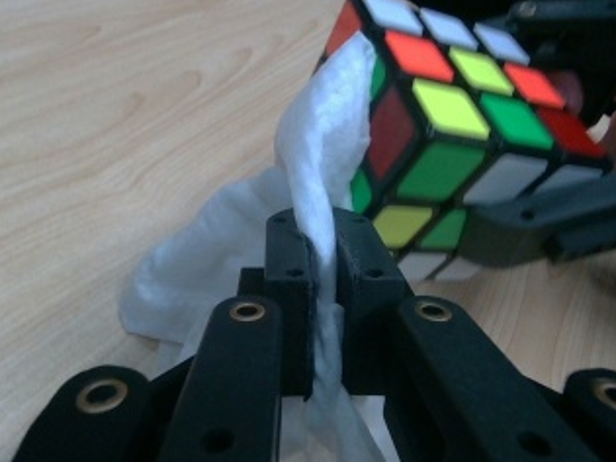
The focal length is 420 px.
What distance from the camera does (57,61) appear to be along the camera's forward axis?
0.209 meters

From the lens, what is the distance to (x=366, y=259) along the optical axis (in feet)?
0.275

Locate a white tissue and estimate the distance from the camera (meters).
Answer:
[233, 251], 0.130 meters

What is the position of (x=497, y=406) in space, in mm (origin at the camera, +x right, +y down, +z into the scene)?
(23, 21, 53)

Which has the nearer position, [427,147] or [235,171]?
[427,147]

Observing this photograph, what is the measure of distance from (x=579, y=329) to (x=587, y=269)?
0.047 meters

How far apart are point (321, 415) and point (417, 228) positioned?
0.265 feet

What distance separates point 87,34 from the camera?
0.759ft

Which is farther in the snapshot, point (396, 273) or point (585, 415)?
point (396, 273)

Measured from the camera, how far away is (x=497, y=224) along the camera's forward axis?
0.448 feet

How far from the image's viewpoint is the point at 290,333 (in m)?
0.079

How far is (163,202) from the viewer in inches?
6.95

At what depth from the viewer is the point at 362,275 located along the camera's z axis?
3.09 inches

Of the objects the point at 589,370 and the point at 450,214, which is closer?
the point at 589,370

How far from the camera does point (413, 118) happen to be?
121 millimetres

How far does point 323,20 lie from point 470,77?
23.0cm

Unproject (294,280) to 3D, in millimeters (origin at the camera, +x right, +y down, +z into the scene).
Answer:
(-3, 9, 78)

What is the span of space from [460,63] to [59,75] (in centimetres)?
18.7
